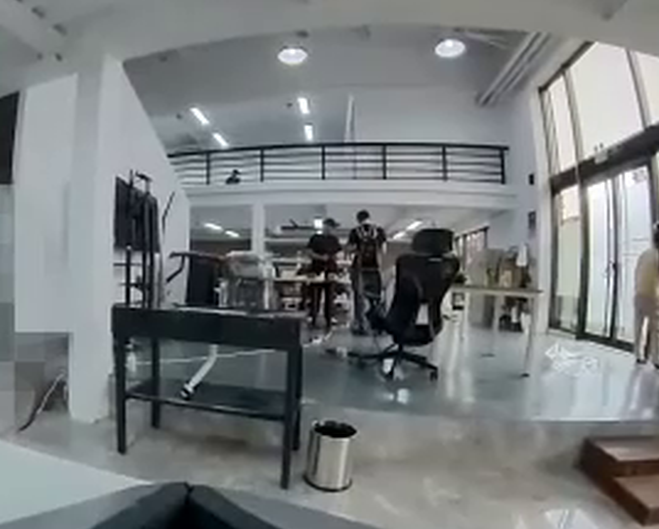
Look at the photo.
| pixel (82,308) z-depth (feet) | 6.2 |
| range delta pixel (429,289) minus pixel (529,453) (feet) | 2.2 |
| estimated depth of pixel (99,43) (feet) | 6.3 |
